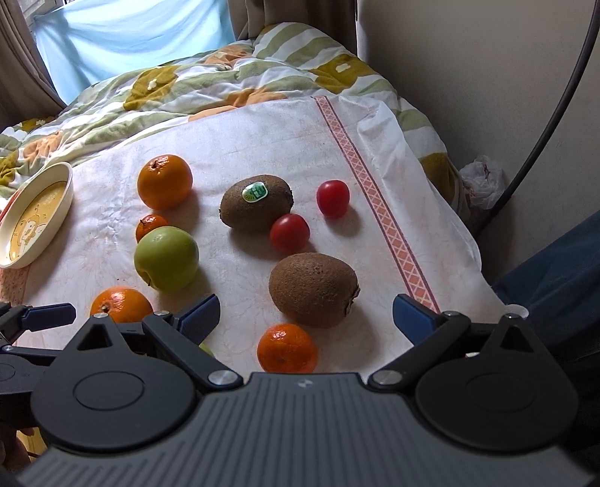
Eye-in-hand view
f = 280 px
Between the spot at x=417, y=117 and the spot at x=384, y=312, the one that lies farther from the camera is the spot at x=417, y=117.
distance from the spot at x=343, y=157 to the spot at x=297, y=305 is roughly 18.5 cm
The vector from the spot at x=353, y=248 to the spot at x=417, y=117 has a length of 50.1 cm.
